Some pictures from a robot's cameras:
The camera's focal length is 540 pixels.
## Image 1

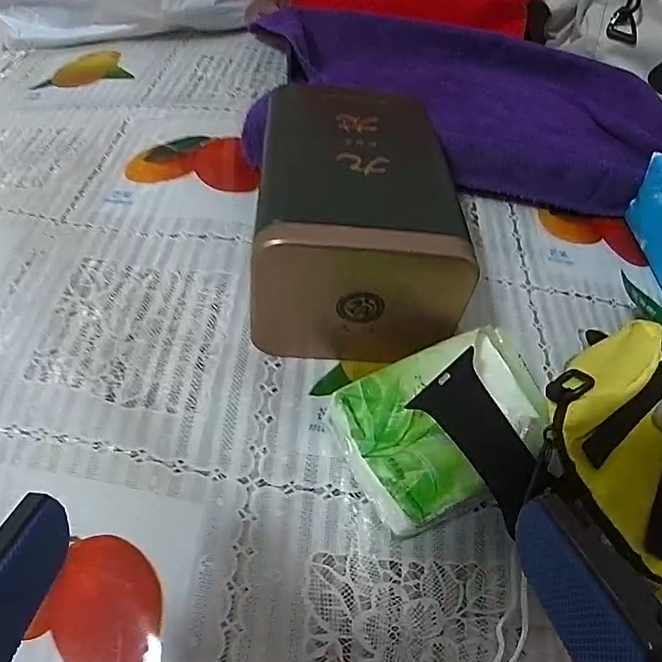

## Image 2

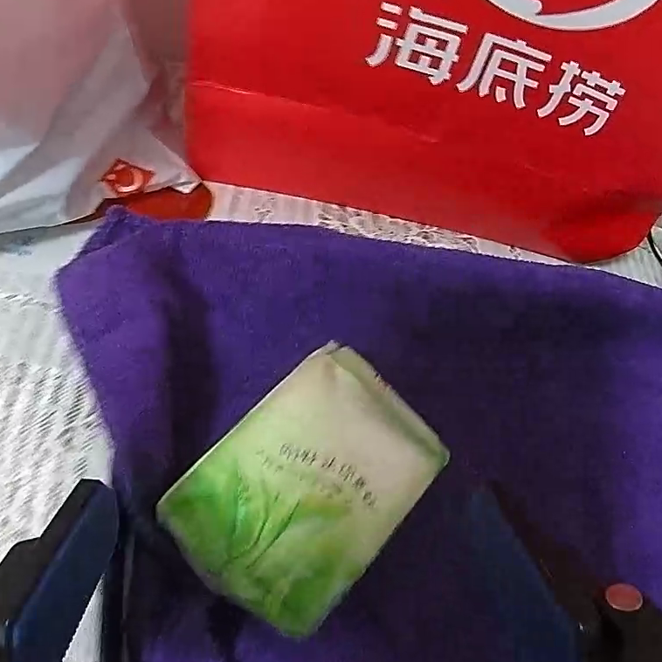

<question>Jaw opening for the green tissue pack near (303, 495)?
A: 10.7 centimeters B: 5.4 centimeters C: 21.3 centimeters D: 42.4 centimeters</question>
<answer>B: 5.4 centimeters</answer>
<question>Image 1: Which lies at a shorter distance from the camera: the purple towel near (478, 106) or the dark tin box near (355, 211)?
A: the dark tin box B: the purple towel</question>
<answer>A: the dark tin box</answer>
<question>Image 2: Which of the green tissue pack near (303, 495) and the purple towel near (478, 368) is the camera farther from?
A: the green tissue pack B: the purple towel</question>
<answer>B: the purple towel</answer>
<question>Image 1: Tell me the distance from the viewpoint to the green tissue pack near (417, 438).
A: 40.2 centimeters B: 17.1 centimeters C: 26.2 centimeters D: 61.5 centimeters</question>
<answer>B: 17.1 centimeters</answer>
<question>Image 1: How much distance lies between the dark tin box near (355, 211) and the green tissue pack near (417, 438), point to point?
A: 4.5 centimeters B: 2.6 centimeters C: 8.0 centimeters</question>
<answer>C: 8.0 centimeters</answer>
